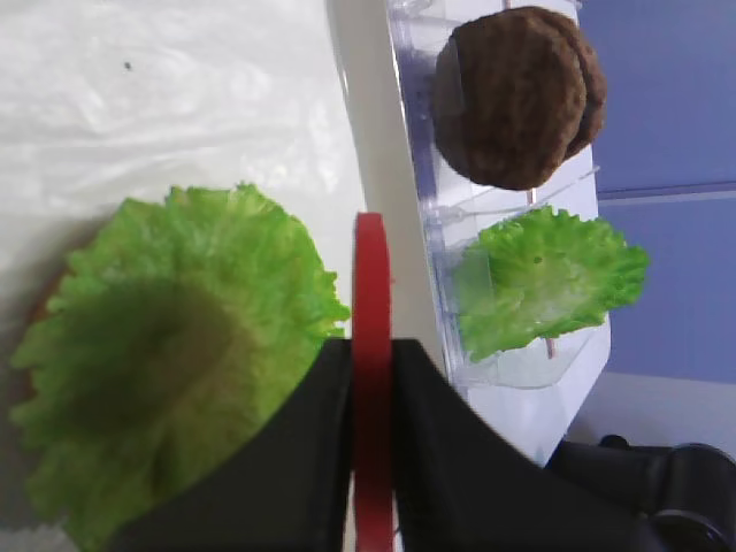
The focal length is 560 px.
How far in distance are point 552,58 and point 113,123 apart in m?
0.194

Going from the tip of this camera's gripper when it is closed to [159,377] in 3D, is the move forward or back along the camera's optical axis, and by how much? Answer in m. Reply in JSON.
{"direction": "forward", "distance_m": 0.040}

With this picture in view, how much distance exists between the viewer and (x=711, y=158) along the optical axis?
0.867 m

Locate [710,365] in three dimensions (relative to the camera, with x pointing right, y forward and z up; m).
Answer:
(0.602, 1.006, -0.205)

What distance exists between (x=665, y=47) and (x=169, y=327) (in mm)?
893

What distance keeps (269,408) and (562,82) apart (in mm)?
194

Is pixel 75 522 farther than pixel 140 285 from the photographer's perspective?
No

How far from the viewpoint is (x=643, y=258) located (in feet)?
1.045

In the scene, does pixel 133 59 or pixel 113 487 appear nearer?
pixel 113 487

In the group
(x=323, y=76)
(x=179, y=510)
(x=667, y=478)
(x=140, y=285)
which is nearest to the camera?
(x=179, y=510)

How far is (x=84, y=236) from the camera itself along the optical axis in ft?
0.539

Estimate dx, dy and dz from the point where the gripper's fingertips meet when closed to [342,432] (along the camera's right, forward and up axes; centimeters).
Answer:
(-0.5, -3.3, -0.1)

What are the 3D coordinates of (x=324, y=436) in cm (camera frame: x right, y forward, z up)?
(-0.6, 8.0, -2.6)

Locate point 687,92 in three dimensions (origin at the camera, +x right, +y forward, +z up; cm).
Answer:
(47.2, 84.7, 23.4)

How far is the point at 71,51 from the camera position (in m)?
0.165

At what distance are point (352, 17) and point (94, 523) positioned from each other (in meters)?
0.220

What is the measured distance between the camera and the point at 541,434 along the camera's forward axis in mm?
465

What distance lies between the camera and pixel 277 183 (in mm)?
227

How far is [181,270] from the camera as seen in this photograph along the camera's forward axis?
16.9 centimetres

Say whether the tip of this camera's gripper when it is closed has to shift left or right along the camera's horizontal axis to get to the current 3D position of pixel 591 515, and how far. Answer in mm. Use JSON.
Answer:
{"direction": "right", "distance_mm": 21}

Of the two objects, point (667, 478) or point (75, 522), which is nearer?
point (75, 522)

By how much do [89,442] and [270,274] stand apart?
7.5 cm

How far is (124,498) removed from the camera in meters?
0.147

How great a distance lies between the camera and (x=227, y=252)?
18.1 centimetres

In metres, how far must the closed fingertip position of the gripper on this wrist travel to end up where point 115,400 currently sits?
0.074

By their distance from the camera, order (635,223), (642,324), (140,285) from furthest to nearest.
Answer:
(642,324) > (635,223) > (140,285)

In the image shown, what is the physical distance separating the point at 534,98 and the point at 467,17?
13.0 cm
